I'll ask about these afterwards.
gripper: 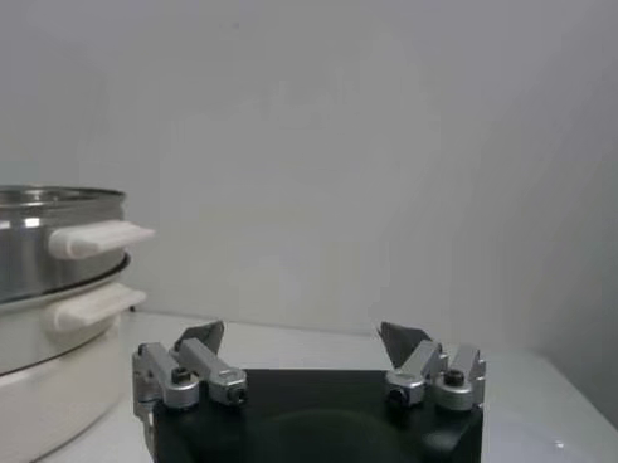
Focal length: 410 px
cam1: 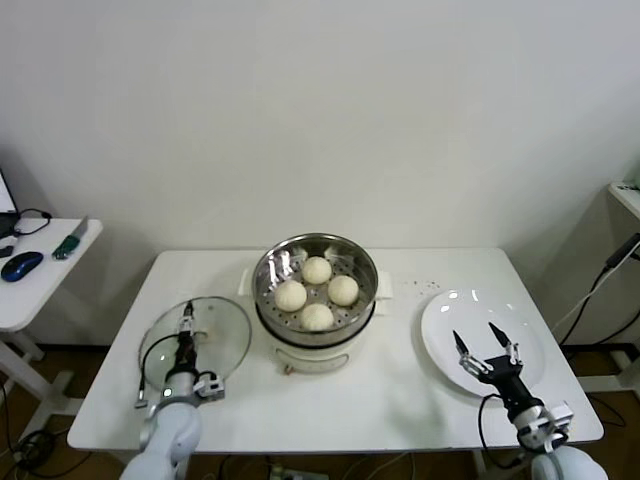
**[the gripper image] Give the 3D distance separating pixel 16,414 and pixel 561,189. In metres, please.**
0.666 m

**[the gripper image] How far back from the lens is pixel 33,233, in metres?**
0.301 m

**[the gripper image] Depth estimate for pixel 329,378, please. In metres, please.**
0.165 m

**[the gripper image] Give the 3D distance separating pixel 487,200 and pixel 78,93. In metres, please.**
0.667 m

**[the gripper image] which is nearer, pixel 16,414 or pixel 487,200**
Pixel 16,414

